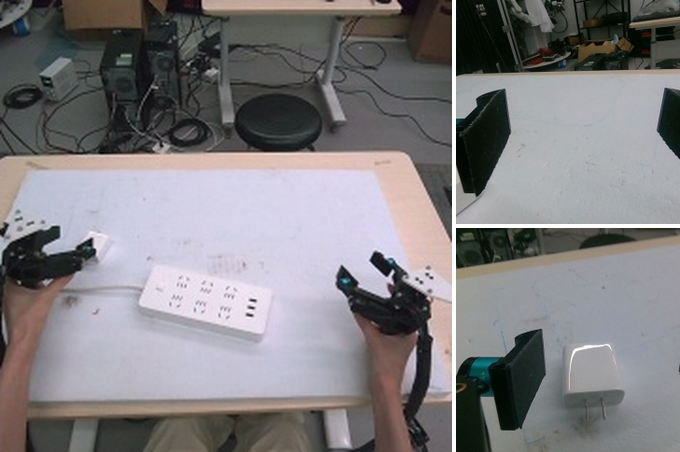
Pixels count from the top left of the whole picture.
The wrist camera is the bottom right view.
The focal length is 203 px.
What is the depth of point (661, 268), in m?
0.338
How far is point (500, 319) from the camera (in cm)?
23.7
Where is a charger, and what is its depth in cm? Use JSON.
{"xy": [593, 375], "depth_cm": 16.2}
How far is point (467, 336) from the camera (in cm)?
21.7
